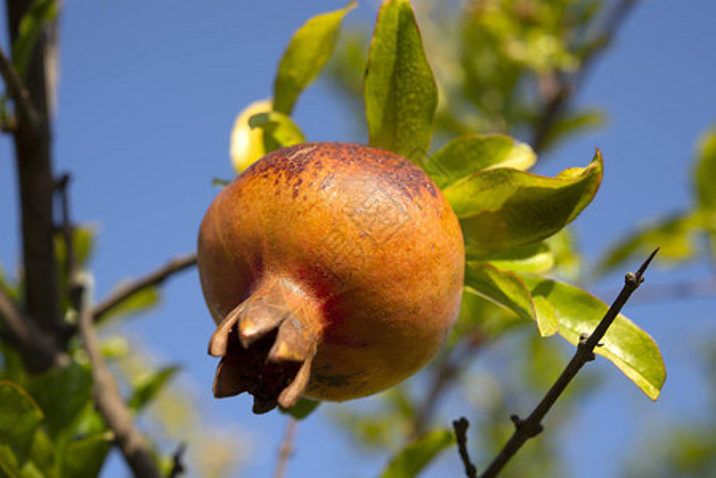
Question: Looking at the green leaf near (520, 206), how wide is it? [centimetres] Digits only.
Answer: 2.3

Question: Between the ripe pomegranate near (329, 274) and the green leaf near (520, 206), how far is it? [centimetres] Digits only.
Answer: 7.5

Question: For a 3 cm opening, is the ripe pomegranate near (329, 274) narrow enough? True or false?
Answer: False

